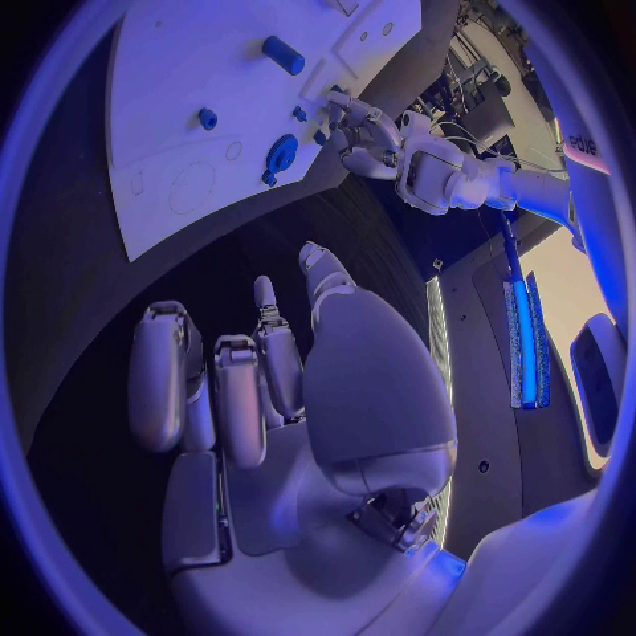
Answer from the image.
Which one is closer up, pixel x=469, y=334 or pixel x=198, y=150? Tell me briefly. -> Going with pixel x=198, y=150.
Is pixel x=301, y=149 located more distant from the camera compared to pixel x=436, y=244? -> no
Which is nearer to the camera, would you say: pixel x=304, y=179 or pixel x=229, y=157? Tell me briefly. -> Pixel x=229, y=157.
Report the depth value at pixel x=461, y=265. Tell me briefly. -> It's 2001 mm away.
How long would a straight line from pixel x=461, y=265 to pixel x=469, y=334 be? Tell me briefly. -> Somewhere around 1172 mm.
How far is pixel x=198, y=150 located from pixel x=229, y=157? Tell me briefly. -> I'd say 52 mm.
